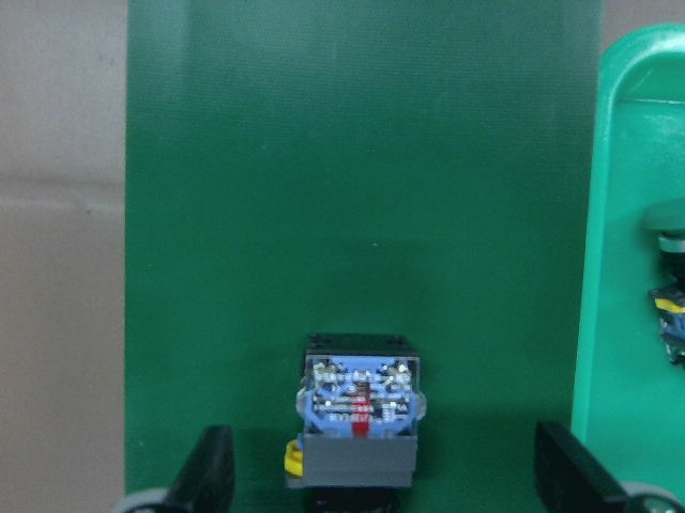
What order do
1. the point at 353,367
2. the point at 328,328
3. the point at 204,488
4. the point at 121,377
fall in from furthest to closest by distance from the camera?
the point at 121,377, the point at 328,328, the point at 353,367, the point at 204,488

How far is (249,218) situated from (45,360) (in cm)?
14.5

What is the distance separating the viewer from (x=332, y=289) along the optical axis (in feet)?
0.522

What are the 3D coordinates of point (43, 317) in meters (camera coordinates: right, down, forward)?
(-0.139, 0.028, 0.229)

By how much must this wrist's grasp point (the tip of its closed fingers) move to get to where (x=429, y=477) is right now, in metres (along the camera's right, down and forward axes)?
(0.017, 0.016, 0.006)

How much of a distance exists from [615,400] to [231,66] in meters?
0.227

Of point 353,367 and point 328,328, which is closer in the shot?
point 353,367

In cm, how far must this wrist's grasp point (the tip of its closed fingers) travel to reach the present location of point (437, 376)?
2.6

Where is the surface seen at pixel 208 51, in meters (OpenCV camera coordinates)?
(-0.042, -0.062, 0.151)

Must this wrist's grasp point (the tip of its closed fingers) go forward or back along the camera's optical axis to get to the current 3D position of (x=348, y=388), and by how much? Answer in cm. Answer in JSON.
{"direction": "back", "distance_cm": 2.2}

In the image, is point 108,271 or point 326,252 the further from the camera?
point 108,271

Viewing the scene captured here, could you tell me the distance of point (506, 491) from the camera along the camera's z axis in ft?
0.549

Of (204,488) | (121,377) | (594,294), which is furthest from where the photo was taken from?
(121,377)

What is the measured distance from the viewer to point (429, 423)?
164mm

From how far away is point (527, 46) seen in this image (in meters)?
0.156

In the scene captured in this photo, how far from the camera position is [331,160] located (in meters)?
0.156

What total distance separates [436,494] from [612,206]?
0.511 feet

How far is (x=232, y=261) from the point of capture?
15.7 centimetres

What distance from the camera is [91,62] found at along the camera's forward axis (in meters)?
0.221

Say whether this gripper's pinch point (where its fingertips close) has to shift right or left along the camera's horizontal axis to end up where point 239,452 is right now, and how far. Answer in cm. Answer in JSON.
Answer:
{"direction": "left", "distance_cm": 4.6}

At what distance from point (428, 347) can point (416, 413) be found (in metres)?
0.027

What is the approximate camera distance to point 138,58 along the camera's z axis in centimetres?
15.0

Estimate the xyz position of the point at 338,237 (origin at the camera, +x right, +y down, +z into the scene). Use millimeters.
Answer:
(-2, -6, 158)

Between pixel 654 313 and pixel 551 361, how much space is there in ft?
0.360

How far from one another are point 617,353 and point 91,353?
249 millimetres

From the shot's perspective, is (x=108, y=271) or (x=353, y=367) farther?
(x=108, y=271)

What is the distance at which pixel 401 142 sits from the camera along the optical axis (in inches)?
6.17
